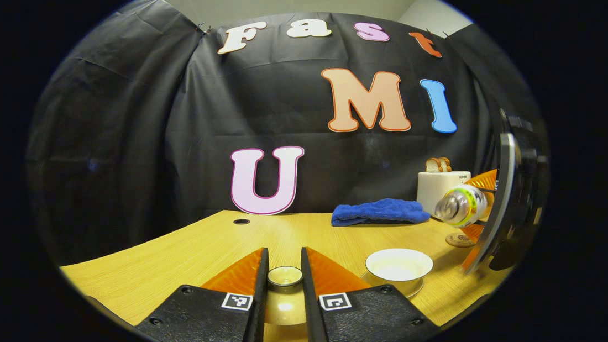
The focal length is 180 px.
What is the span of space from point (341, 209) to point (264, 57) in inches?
32.24

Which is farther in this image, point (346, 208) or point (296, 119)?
point (296, 119)

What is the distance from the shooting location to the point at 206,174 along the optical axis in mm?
620

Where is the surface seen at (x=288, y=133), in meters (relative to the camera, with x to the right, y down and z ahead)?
(-0.059, -0.163, 0.669)

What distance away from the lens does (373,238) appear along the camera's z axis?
368 millimetres

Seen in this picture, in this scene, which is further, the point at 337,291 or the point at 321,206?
the point at 321,206

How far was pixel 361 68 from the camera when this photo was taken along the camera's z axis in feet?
2.101

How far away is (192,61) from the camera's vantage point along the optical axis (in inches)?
23.44

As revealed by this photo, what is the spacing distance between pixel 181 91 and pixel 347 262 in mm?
883

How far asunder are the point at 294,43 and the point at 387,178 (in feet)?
2.730

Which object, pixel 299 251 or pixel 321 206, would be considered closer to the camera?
pixel 299 251

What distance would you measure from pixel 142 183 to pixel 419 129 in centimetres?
107.2

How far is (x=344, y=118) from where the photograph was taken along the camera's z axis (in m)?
0.642

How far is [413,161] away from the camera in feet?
2.042

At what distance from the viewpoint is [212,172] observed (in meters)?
0.633

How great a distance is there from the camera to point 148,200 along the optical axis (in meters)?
0.427

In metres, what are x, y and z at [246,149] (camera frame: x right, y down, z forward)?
(-0.226, -0.098, 0.672)
